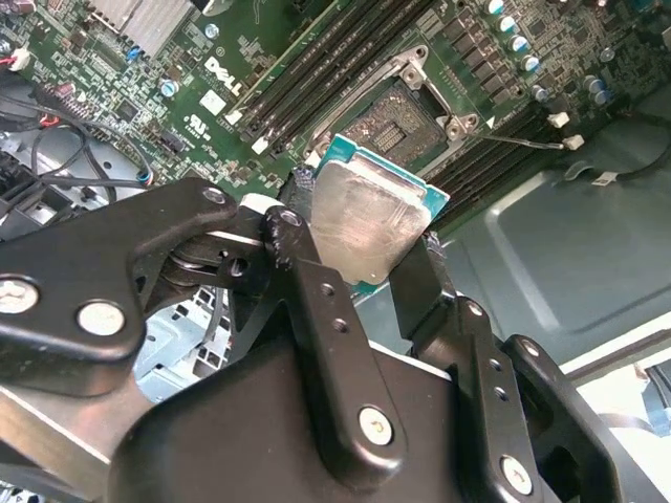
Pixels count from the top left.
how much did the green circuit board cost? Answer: i can't tell its price from a photo.
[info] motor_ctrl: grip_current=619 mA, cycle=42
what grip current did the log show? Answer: 619 mA
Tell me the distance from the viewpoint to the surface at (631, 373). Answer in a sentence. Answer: The surface at (631, 373) sits about 36.9 centimetres away.
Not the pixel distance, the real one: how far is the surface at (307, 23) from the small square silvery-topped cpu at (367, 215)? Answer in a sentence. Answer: My estimate is 15.6 centimetres.
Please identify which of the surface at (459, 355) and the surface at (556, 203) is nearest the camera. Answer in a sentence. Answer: That would be the surface at (459, 355).
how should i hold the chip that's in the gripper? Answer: hold it by its edges and don't touch the contacts underneath.
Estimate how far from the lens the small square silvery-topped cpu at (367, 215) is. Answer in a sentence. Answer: I'd say 14.3 centimetres.
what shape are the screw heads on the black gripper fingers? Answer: they're round.
